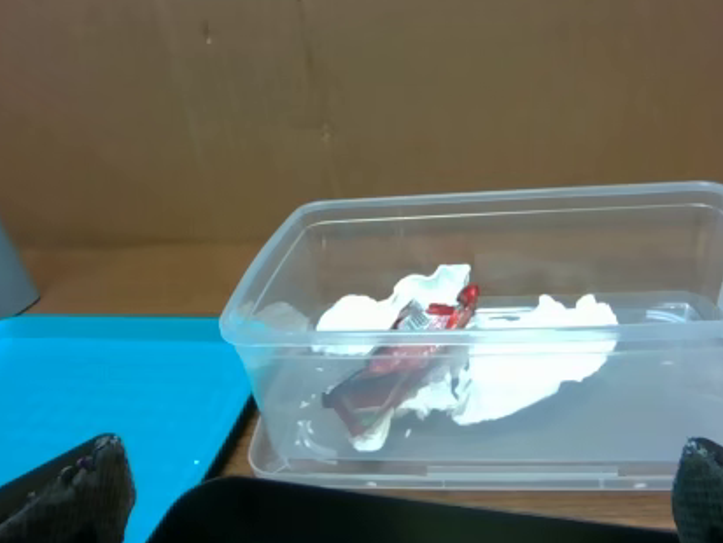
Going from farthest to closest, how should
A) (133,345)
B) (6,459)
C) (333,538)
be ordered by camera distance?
1. (133,345)
2. (6,459)
3. (333,538)

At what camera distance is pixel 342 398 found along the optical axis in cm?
30.1

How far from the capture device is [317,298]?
45.5 centimetres

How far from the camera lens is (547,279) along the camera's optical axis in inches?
17.21

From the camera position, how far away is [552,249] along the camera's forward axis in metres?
0.42

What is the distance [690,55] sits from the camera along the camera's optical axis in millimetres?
494

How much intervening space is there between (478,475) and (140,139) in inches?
20.32

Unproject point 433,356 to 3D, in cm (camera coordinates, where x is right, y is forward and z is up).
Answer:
(3.5, 27.2, -4.1)

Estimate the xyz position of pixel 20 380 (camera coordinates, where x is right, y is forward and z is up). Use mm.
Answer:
(-270, 468, -87)

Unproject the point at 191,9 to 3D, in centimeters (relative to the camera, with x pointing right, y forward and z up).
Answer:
(-16.5, 55.8, 25.5)

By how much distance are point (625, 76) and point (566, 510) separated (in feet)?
1.33

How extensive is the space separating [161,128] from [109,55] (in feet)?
0.28

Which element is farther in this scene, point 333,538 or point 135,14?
point 135,14

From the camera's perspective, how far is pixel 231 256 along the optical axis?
0.64 m

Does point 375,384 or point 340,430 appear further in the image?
point 340,430

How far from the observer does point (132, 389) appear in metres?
0.44

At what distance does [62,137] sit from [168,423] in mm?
418

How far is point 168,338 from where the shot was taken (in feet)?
1.60

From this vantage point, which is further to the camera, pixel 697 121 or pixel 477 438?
pixel 697 121

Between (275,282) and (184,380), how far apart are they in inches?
4.93

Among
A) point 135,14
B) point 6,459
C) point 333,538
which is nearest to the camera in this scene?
point 333,538

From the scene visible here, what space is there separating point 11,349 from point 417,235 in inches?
14.48

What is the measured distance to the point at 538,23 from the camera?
19.89 inches
